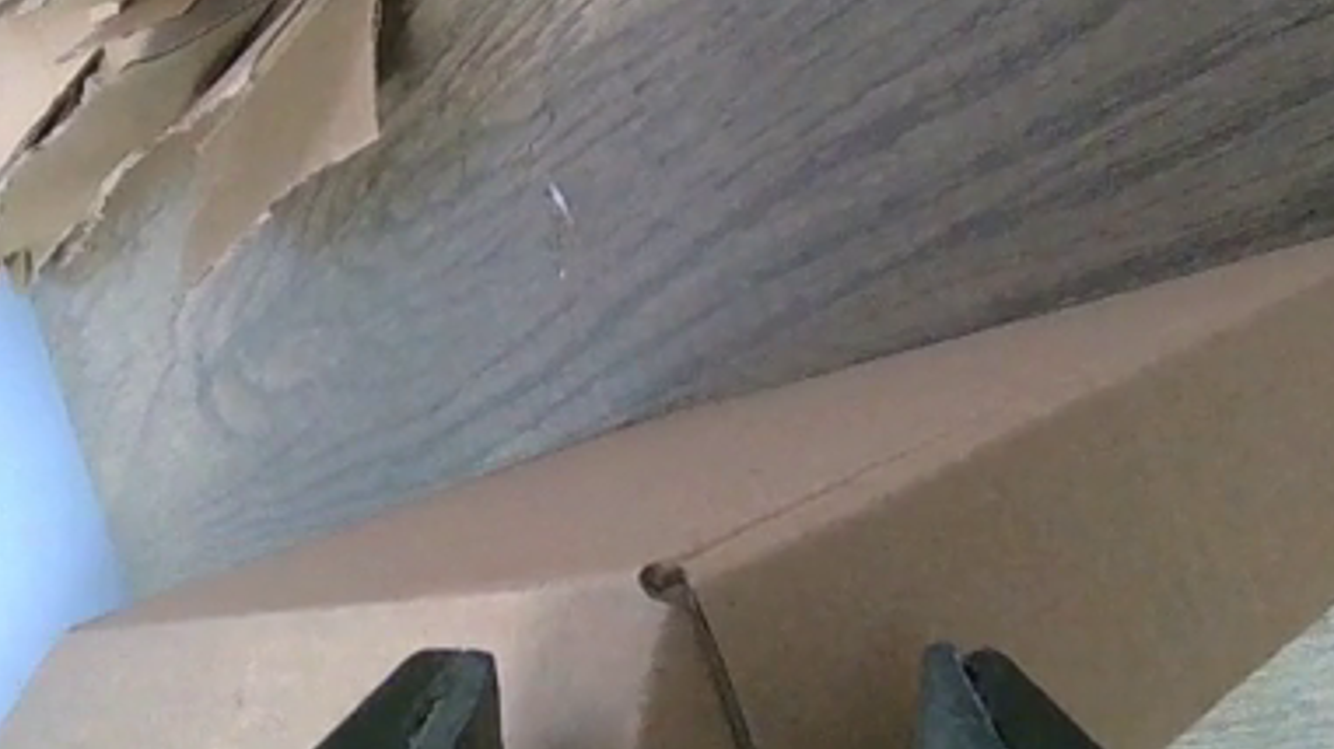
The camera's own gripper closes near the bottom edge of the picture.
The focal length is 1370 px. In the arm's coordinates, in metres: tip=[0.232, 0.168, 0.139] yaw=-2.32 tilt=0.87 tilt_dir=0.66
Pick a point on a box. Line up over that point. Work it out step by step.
Box: at (1125, 491)
Spot straight below the gripper: (709, 731)
Gap right in the picture ≈ 0.002 m
Gap up in the picture ≈ 0.003 m
Picture right, in the arm's axes = (cos(yaw), sin(yaw)) = (cos(-2.32), sin(-2.32)) = (-0.681, -0.732)
Picture up, in the arm's axes = (-sin(yaw), cos(yaw)) = (0.732, -0.681)
Move = gap right × picture right + gap up × picture up = 0.002 × (-0.681, -0.732) + 0.003 × (0.732, -0.681) = (0.001, -0.004) m
Target = tip + move = (0.232, 0.168) + (0.001, -0.004) = (0.233, 0.164) m
Distance to move = √(0.001² + (-0.004)²) = 0.004 m
Lined up already (within 0.02 m)? 0.004 < 0.02, so yes
